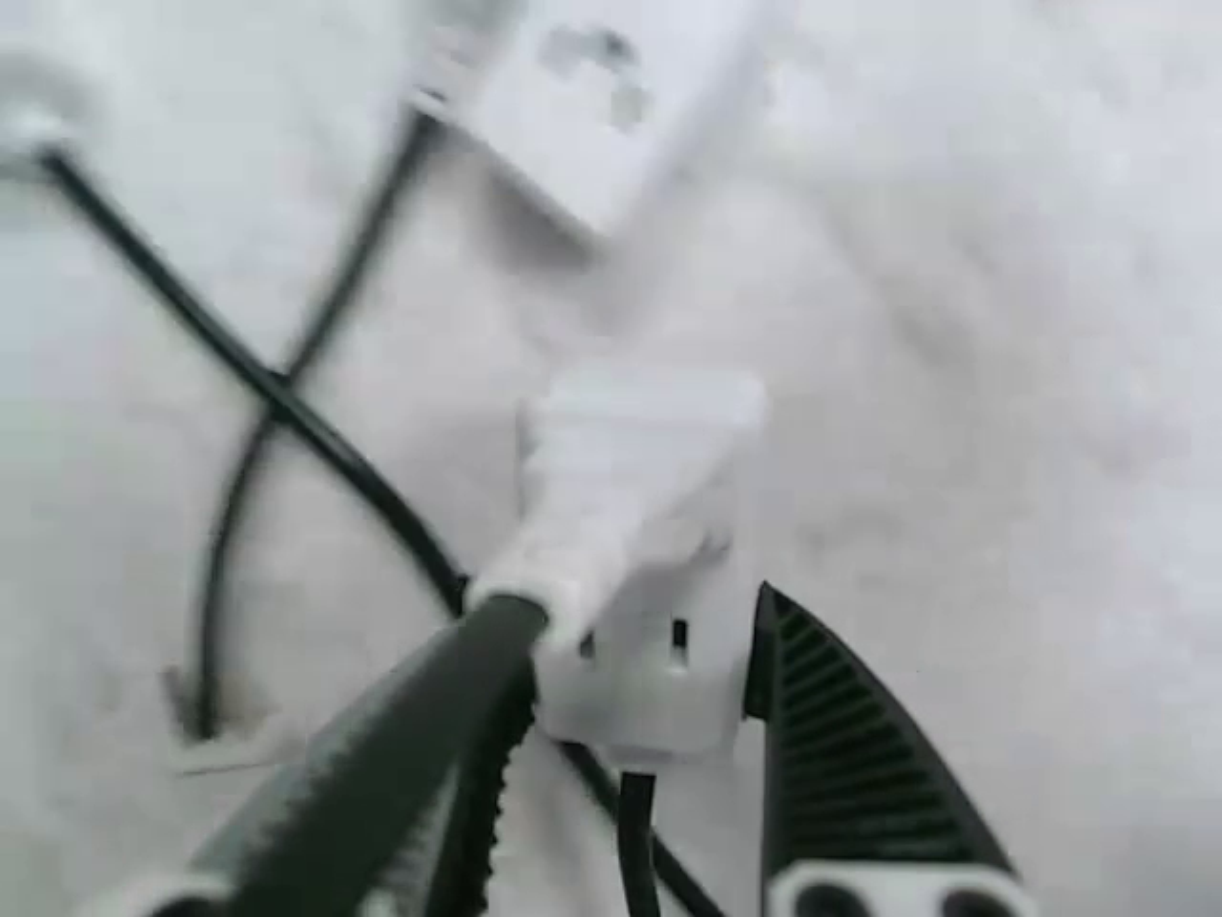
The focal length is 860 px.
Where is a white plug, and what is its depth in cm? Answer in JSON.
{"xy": [673, 434], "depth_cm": 10.5}
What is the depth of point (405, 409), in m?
0.165
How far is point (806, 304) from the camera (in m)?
0.154
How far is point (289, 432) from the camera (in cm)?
16.8
